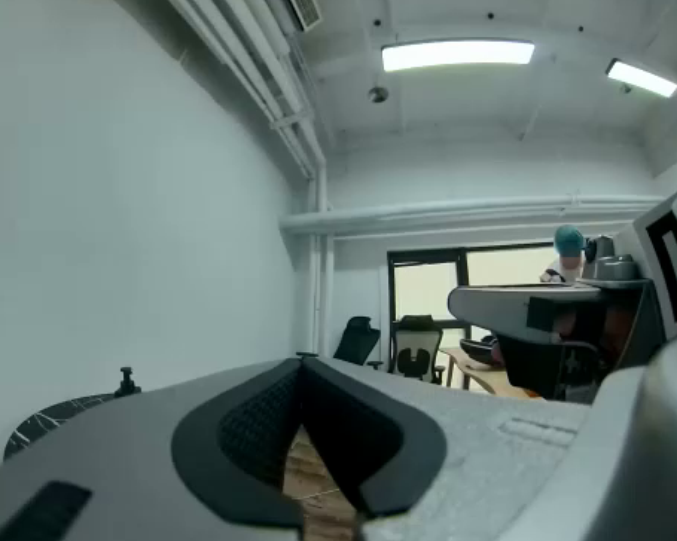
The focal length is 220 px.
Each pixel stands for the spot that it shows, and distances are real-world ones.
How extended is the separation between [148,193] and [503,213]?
2.817 metres

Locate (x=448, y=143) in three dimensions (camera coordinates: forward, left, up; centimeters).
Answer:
(241.7, -139.4, 150.2)

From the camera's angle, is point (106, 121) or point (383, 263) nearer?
point (106, 121)

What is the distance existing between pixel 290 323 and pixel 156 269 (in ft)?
5.671

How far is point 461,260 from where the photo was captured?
2.525m

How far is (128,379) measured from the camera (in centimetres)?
48.3

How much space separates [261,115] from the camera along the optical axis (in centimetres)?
188.2

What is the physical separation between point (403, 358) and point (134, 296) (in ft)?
7.271

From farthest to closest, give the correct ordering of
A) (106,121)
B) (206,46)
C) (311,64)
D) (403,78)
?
(403,78), (311,64), (206,46), (106,121)

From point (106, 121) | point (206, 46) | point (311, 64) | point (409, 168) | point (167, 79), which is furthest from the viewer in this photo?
point (409, 168)

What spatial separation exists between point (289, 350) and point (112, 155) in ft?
7.820

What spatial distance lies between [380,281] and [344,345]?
0.782 m

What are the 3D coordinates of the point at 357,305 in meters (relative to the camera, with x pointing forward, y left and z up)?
(2.496, -0.214, -0.385)

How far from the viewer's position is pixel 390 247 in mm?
2542

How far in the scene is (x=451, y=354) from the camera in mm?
1742

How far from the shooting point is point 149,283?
89.4 cm

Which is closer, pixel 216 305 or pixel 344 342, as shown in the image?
pixel 216 305

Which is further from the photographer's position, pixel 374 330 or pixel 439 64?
pixel 374 330

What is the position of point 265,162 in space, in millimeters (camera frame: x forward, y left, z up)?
(1997, 708, 1075)

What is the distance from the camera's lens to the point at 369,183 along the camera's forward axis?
2510mm

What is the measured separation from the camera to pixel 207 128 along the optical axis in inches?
47.45

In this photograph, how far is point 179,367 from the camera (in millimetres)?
1055

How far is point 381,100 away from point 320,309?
2.119 metres
